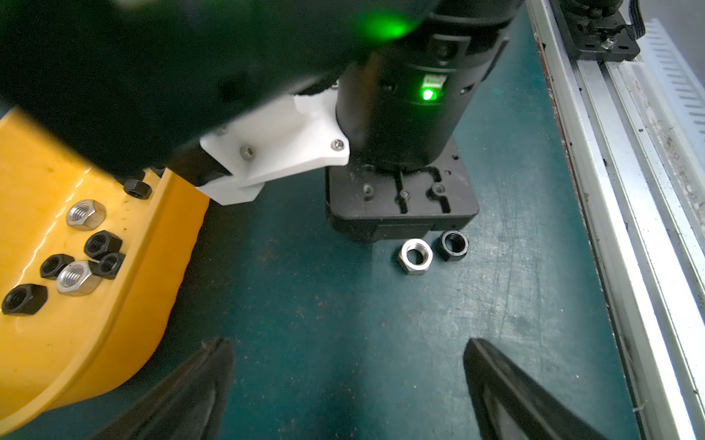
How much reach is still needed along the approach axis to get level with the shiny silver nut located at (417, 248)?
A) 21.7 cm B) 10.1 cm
B
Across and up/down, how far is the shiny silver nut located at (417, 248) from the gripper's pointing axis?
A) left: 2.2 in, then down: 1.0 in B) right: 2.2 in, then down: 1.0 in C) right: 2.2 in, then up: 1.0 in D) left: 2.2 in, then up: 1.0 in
B
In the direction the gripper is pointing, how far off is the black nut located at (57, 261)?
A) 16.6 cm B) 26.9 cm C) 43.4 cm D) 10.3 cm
D
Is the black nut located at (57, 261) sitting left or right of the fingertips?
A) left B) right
A
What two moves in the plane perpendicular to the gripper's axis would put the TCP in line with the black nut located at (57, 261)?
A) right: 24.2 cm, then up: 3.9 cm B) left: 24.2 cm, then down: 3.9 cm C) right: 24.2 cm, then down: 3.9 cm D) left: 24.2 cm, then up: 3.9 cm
B
